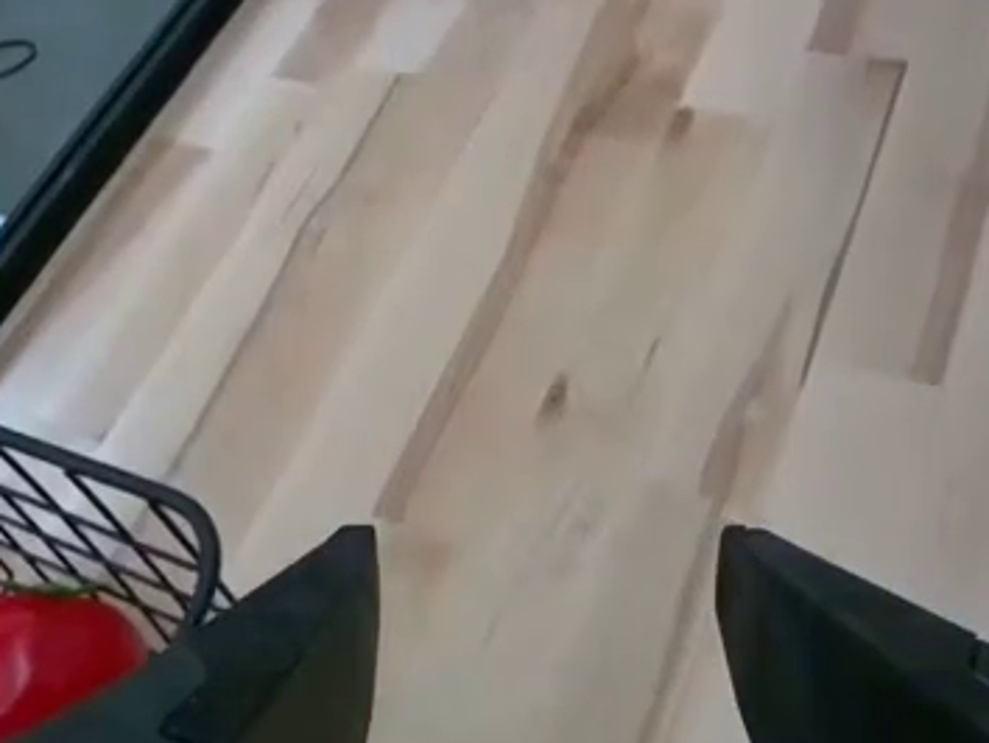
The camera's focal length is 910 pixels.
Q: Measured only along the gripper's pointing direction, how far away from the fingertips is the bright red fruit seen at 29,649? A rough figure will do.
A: About 5 in.
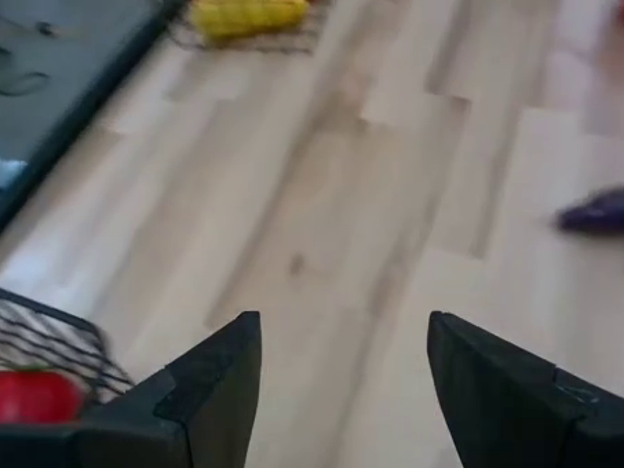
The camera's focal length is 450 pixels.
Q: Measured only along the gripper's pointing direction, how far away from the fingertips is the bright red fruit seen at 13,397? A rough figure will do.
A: About 4 in.
